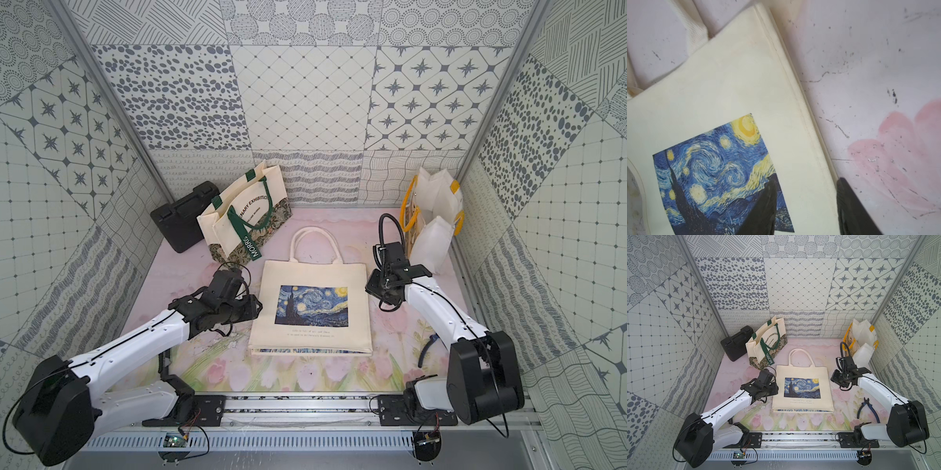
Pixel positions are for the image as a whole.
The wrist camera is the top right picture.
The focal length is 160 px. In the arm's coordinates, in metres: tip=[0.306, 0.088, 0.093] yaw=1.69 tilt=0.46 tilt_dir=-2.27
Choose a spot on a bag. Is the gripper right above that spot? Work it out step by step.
Bag: pixel (727, 76)
Going straight down, the gripper lands at: (829, 137)
Error right in the picture ~ -0.122 m
Error up in the picture ~ 0.059 m
Picture right, in the arm's axes = (cos(yaw), sin(yaw)) = (cos(1.69), sin(1.69)) = (-0.119, 0.993)
Picture up, in the arm's axes = (-sin(yaw), cos(yaw)) = (-0.993, -0.119)
Move = error right * picture right + error up * picture up = -0.122 * (-0.119, 0.993) + 0.059 * (-0.993, -0.119) = (-0.044, -0.128) m
Goal = tip + move = (0.306, 0.088) + (-0.044, -0.128) = (0.262, -0.040) m
Distance to move = sqrt((-0.044)**2 + (-0.128)**2) = 0.135 m
Lined up (within 0.02 m)? 0.135 >= 0.02, so no
